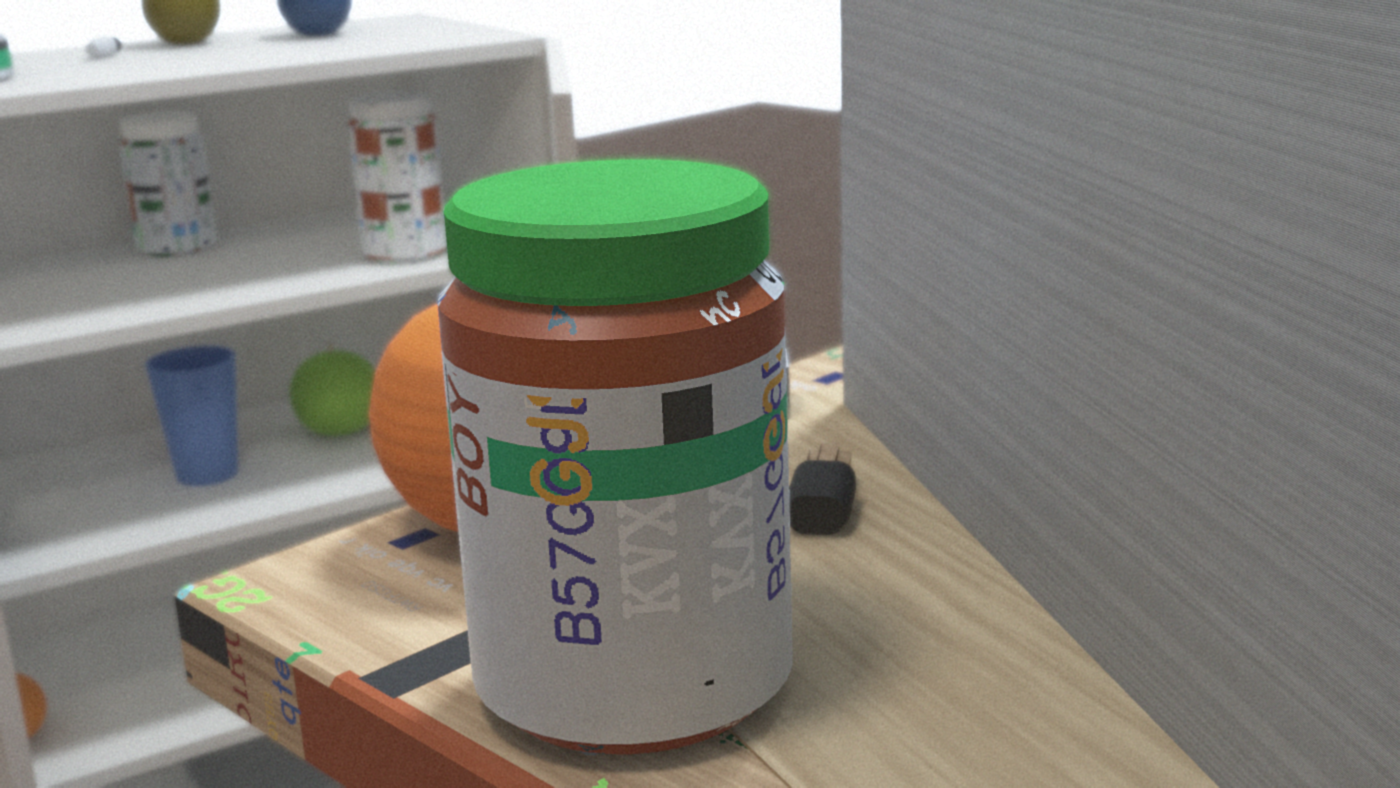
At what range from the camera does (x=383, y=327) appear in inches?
65.66

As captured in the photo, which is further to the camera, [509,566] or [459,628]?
[459,628]

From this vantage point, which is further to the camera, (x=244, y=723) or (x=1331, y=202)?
(x=244, y=723)

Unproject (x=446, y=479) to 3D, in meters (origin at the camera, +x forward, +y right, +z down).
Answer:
(0.404, -0.062, 0.021)

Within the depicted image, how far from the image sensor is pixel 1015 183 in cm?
37.2

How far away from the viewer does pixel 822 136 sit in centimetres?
584.6

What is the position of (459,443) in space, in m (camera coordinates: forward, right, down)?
(0.322, -0.047, 0.010)

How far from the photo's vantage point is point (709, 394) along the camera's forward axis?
1.000 ft

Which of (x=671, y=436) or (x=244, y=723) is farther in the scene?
(x=244, y=723)

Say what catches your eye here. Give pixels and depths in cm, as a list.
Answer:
- plug (822,491): 42.3 cm

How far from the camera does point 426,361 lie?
40.5cm

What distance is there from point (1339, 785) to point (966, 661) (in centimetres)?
10.1

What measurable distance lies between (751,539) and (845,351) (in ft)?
0.65

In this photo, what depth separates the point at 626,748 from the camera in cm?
32.6

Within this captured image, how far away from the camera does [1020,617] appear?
0.38 meters

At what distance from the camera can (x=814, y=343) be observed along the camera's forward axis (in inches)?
140.52

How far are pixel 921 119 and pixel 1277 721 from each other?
0.632 ft

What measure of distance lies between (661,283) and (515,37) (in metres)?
1.13
